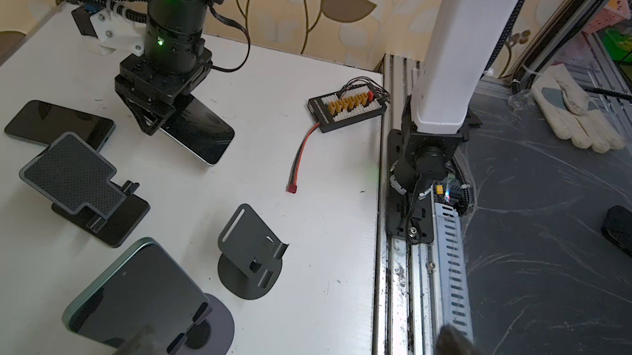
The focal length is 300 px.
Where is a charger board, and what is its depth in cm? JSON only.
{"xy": [348, 107], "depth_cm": 55.8}
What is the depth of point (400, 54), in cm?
67.7
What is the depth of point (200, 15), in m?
0.306
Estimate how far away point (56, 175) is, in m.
0.333
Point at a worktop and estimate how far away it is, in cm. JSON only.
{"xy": [313, 229], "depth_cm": 44.6}
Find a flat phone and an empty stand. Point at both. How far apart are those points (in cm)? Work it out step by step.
Flat phone: pixel (55, 122), depth ≈ 47.9 cm
Empty stand: pixel (249, 253), depth ≈ 34.5 cm
Offset in the image plane ≈ 36.8 cm
Depth offset = 47.9 - 34.5 = 13.4 cm
Straight-line distance = √(offset in the image plane² + depth offset²) = √(36.8² + 13.4²) = 39.2 cm
